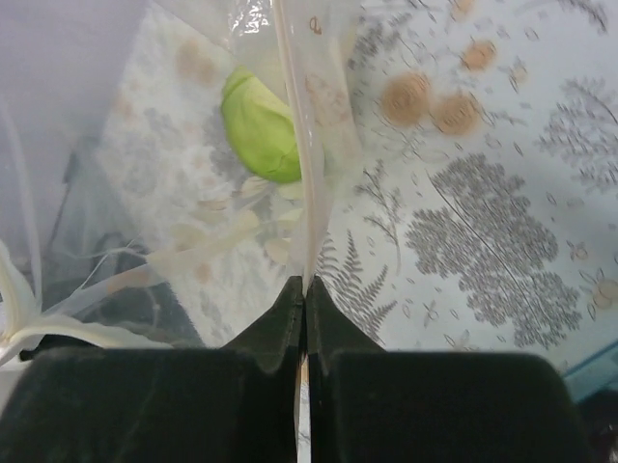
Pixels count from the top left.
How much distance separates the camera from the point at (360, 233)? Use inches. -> About 12.1 in
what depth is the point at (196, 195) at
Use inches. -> About 17.1 in
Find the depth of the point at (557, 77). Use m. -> About 0.222 m
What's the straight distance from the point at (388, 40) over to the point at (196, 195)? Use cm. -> About 26.1 cm
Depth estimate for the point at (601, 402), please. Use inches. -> About 7.6 in
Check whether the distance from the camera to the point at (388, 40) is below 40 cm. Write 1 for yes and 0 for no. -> 1
